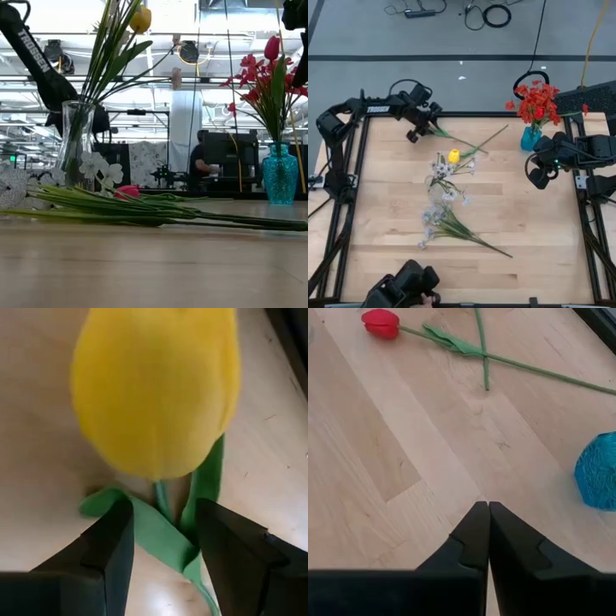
Question: teleop check: sideways distance from claw to the yellow tulip seen at (155, 389)?
Answer: Left by 0.6cm

Question: In the eye-in-hand camera, how far vertically is the yellow tulip seen at (155, 389) from the gripper's approach line?
Answer: Up by 5.0cm

